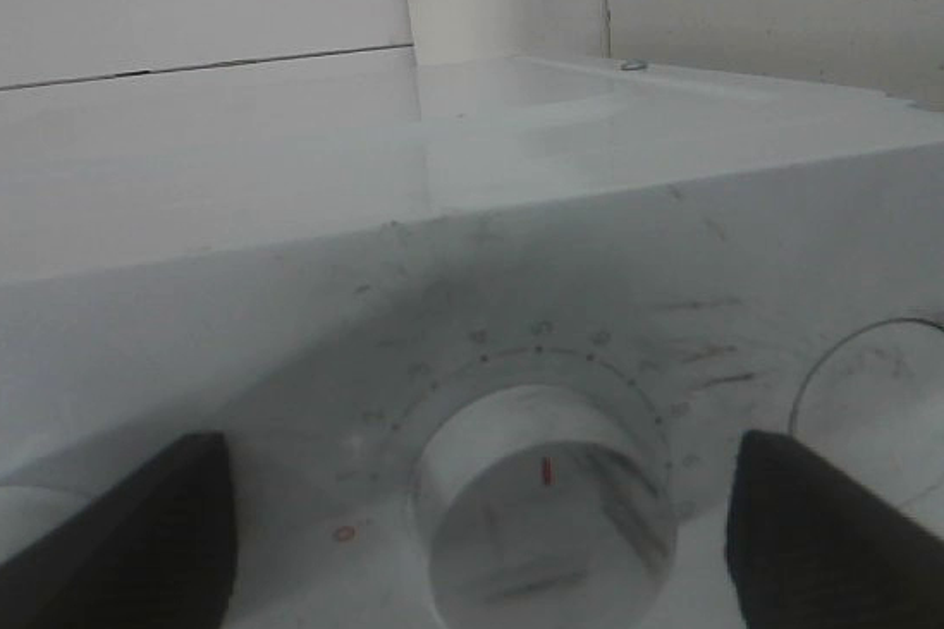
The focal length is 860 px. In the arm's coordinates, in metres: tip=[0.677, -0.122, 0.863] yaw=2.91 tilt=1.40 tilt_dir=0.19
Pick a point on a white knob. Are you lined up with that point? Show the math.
White knob: at (545, 519)
Going straight down, the gripper lands at: (477, 496)
Error right in the picture ~ 0.004 m
Error up in the picture ~ 0.000 m
Picture right, in the arm's axes = (cos(yaw), sin(yaw)) = (cos(2.91), sin(2.91)) = (-0.973, 0.230)
Picture up, in the arm's axes = (-sin(yaw), cos(yaw)) = (-0.230, -0.973)
Move = error right * picture right + error up * picture up = 0.004 * (-0.973, 0.230) + 0.000 * (-0.230, -0.973) = (-0.004, 0.001) m
Target = tip + move = (0.677, -0.122) + (-0.004, 0.001) = (0.673, -0.121) m
Distance to move = sqrt((-0.004)**2 + 0.001**2) = 0.004 m
Lined up (within 0.02 m)? 0.004 < 0.02, so yes
